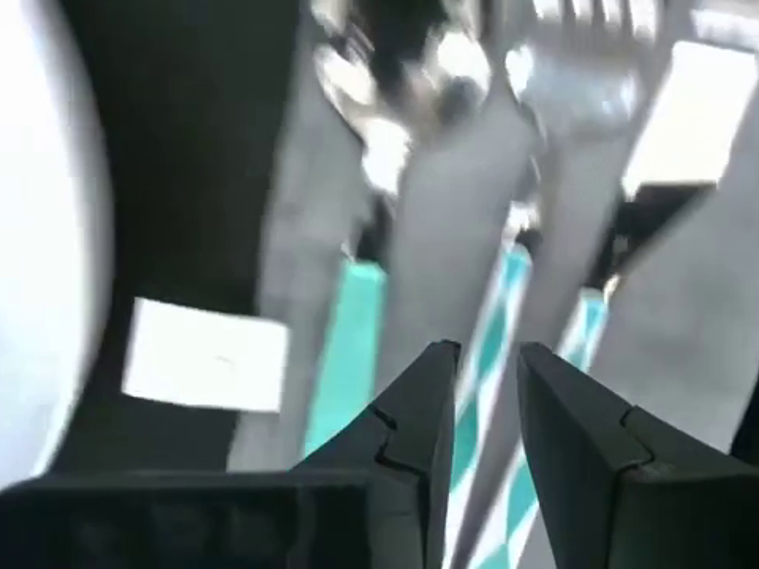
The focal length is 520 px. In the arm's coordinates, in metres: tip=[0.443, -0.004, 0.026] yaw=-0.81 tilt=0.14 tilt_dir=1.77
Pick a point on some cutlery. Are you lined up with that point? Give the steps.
Cutlery: at (500, 293)
Going straight down, the gripper lands at: (502, 331)
Offset right in the image: about 0.000 m
Offset up in the image: about 0.010 m
Image right, in the arm's axes = (cos(yaw), sin(yaw)) = (cos(-0.81), sin(-0.81)) = (0.689, -0.724)
Image up, in the arm's axes = (-sin(yaw), cos(yaw)) = (0.724, 0.689)
Move = offset right * image right + offset up * image up = 0.000 * (0.689, -0.724) + 0.010 * (0.724, 0.689) = (0.007, 0.007) m
New position = tip + move = (0.443, -0.004) + (0.007, 0.007) = (0.450, 0.003) m
Length of the move = sqrt(0.007^2 + 0.007^2) = 0.010 m
Lined up (within 0.02 m)? 0.010 < 0.02, so yes
